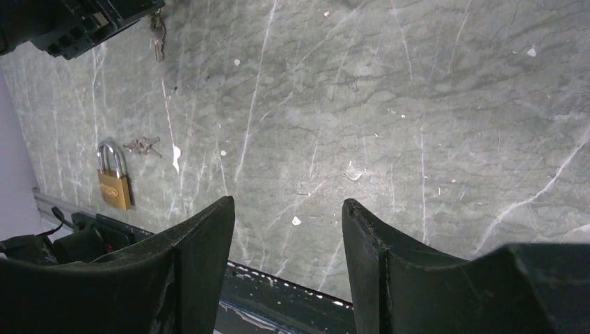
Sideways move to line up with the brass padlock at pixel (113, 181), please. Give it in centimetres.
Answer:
26.9 centimetres left, more or less.
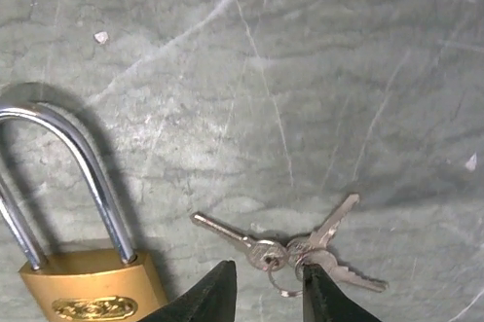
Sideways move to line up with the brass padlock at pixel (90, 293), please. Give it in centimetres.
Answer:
7.9 centimetres left, more or less.
